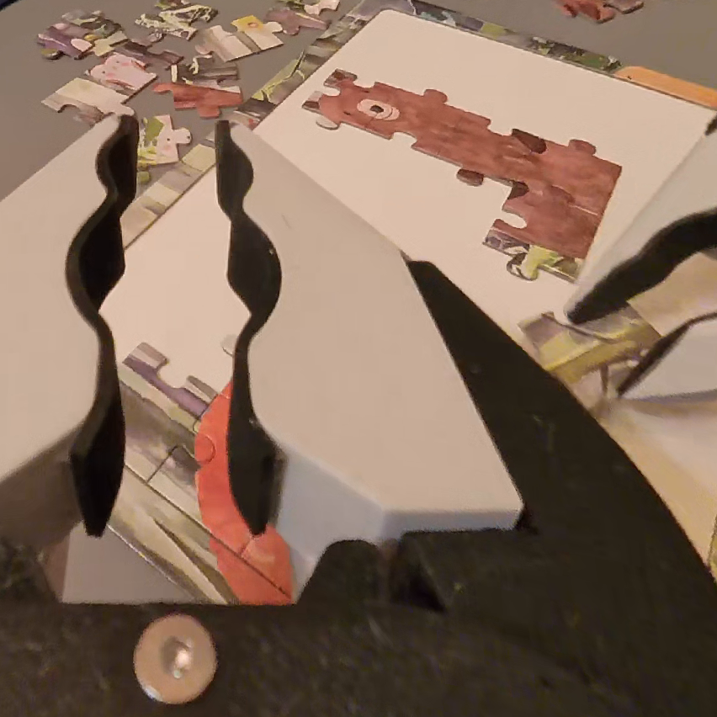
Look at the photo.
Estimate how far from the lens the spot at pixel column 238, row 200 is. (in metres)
0.123
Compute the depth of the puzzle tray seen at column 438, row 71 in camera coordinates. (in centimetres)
31.6
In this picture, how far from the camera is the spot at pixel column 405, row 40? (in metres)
0.328
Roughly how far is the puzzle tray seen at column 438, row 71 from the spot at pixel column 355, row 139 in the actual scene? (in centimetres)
6.7
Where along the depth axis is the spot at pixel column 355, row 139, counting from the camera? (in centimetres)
28.2
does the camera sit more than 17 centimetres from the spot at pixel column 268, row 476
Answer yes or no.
No.
